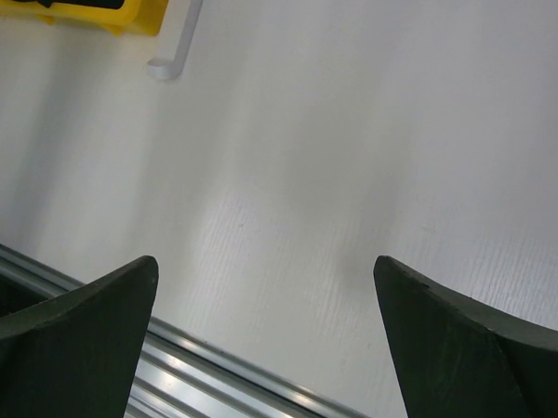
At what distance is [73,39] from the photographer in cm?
48.5

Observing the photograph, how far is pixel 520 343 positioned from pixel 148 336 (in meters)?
0.400

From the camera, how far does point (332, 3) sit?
0.366 metres

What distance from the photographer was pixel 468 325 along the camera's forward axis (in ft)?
0.266

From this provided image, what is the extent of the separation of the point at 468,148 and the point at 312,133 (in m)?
0.139

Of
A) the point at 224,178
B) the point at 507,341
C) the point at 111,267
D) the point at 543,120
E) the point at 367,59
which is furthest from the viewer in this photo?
the point at 111,267

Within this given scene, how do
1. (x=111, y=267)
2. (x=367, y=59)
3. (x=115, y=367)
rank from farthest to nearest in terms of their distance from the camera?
(x=111, y=267) > (x=367, y=59) > (x=115, y=367)

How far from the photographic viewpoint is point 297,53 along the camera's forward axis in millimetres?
373

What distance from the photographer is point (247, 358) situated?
0.357 metres

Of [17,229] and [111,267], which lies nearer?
[111,267]

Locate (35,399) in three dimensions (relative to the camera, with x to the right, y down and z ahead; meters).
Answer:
(-0.049, 0.038, 0.071)

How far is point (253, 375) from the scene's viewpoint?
0.353 m

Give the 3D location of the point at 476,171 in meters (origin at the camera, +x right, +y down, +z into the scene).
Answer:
(0.166, -0.032, 0.307)

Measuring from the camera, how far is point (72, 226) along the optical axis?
452 millimetres

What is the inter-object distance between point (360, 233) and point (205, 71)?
0.815 feet

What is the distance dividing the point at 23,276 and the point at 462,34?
0.571 metres

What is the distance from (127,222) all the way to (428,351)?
0.391 m

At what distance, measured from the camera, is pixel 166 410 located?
0.380 metres

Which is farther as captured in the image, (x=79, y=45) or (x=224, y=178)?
(x=79, y=45)

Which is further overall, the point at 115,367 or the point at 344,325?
the point at 344,325

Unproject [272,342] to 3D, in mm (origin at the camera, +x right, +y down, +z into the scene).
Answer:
(-7, 129, 351)

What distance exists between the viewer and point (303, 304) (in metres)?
0.344

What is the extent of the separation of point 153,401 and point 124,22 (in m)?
0.409
